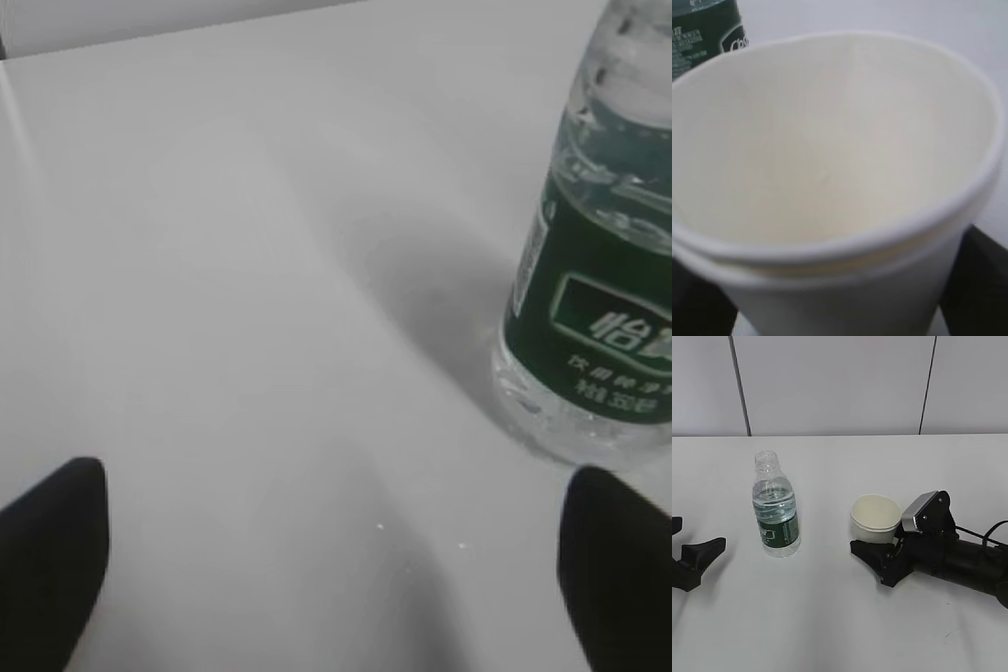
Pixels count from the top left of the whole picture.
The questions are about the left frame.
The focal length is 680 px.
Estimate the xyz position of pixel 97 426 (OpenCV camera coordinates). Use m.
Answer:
(-0.062, 0.023, 0.180)

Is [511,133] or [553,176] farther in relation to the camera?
[511,133]

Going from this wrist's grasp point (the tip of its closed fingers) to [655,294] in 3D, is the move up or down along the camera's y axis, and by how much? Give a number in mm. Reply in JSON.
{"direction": "up", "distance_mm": 37}

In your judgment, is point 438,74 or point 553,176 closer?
point 553,176

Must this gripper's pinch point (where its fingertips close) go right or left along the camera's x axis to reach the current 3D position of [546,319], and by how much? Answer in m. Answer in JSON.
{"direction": "right", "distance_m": 0.047}

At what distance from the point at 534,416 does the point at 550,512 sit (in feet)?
0.079

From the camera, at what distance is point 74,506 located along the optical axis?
10.4 cm

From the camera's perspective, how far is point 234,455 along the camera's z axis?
179 millimetres

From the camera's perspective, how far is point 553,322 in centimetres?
15.9

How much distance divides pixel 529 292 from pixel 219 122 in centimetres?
19.2

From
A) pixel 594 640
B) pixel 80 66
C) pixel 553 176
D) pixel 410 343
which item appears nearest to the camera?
pixel 594 640

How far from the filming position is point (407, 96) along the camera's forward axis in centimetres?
34.9

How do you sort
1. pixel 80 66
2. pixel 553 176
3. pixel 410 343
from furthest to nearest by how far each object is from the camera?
pixel 80 66, pixel 410 343, pixel 553 176

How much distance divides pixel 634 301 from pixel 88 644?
0.131m

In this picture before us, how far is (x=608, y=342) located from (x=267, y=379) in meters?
0.093

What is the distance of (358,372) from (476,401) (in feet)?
0.116

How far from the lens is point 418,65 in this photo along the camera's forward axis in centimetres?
38.0

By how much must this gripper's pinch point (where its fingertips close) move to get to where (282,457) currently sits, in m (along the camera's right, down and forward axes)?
(-0.016, 0.003, 0.059)

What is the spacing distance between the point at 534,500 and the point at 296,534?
0.062 m

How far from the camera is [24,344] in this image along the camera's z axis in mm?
197

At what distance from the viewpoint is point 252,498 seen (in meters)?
0.170

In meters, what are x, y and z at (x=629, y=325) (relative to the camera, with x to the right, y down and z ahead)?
(0.062, -0.002, 0.146)

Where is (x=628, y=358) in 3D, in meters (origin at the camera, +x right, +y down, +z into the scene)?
(0.063, 0.005, 0.151)

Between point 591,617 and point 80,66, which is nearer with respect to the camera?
point 591,617

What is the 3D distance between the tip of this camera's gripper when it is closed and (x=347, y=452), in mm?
63

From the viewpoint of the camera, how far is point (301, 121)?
31.6 cm

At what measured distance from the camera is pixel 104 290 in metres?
0.217
